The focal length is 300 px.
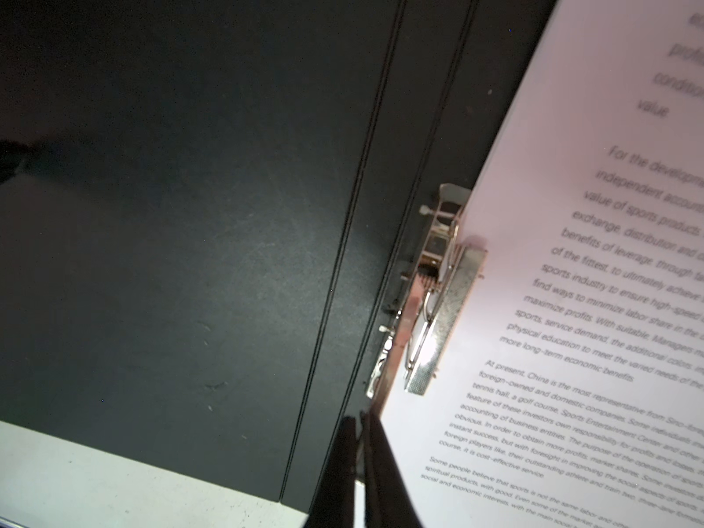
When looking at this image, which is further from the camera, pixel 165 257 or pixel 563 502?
pixel 563 502

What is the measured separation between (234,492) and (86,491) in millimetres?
121

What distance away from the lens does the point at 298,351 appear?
0.461 feet

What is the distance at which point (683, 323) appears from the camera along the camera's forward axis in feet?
0.363

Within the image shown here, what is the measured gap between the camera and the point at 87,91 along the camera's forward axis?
0.106 metres

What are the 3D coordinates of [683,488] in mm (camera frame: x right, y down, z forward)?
(166, 105, 144)

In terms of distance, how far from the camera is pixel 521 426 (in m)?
0.141

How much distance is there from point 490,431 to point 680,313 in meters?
0.090

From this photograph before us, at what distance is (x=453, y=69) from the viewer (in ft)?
0.292

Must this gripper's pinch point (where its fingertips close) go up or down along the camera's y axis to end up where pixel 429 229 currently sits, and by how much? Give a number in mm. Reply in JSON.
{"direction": "up", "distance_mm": 62}

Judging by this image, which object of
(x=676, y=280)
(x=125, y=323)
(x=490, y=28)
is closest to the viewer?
(x=490, y=28)

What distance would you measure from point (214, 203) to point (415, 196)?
77 millimetres

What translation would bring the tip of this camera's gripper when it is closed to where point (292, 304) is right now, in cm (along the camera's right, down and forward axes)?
(-2.7, -3.3, 3.6)

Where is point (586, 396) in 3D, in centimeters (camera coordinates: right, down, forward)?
(10.5, 5.6, 13.0)

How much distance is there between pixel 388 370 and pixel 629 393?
0.105 m

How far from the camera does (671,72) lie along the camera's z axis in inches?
3.22

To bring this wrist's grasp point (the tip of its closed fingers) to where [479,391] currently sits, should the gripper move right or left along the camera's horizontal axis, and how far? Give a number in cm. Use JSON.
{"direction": "right", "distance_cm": 5.8}

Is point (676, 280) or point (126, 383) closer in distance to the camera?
point (676, 280)

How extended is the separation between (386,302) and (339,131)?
0.065m

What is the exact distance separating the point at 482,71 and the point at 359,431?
5.97 inches

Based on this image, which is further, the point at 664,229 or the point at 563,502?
the point at 563,502

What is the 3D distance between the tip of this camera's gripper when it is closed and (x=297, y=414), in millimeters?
74

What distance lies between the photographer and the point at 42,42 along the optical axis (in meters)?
0.101

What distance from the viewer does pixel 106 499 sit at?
223 mm

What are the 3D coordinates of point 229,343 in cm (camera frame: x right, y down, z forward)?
(-5.9, 3.6, 14.4)

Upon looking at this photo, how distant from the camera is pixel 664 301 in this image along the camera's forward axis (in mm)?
108

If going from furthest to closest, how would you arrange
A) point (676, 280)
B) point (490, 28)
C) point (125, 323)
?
1. point (125, 323)
2. point (676, 280)
3. point (490, 28)
